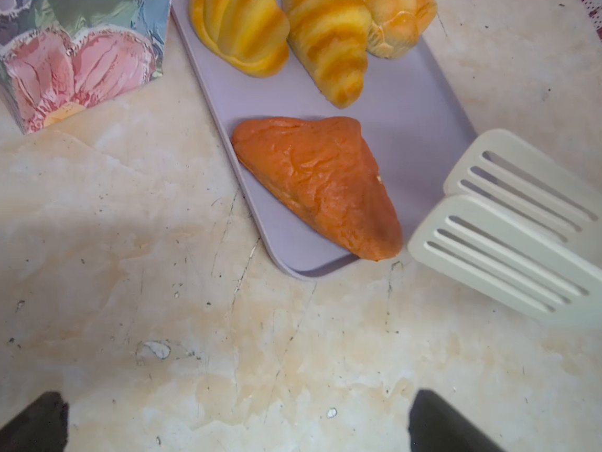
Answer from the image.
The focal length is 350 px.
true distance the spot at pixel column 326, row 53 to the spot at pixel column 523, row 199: 7.3 inches
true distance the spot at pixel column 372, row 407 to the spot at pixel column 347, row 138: 7.1 inches
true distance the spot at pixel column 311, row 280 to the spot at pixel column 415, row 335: 4.1 inches
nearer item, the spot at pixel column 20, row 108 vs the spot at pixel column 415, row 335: the spot at pixel column 20, row 108
